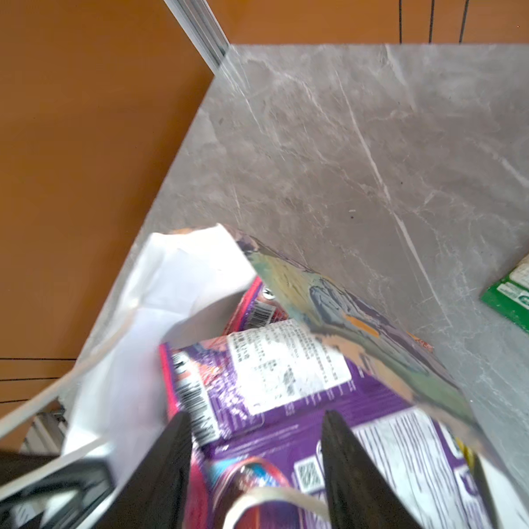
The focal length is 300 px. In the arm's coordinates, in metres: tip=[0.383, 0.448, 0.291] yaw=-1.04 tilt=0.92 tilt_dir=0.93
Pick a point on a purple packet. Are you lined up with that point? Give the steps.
Purple packet: at (277, 366)
Going straight down, the gripper lands at: (318, 404)
Gap right in the picture ~ -0.021 m
Gap up in the picture ~ 0.018 m
Picture right, in the arm's axes = (cos(yaw), sin(yaw)) = (cos(-1.04), sin(-1.04)) = (0.506, -0.862)
Picture up, in the arm's axes = (-sin(yaw), cos(yaw)) = (0.862, 0.506)
Move = gap right * picture right + gap up * picture up = -0.021 * (0.506, -0.862) + 0.018 * (0.862, 0.506) = (0.005, 0.027) m
New position = tip + move = (0.383, 0.448) + (0.005, 0.027) = (0.388, 0.475) m
Distance to move = sqrt(0.005**2 + 0.027**2) = 0.027 m
Lined up (within 0.02 m)? 0.027 >= 0.02, so no
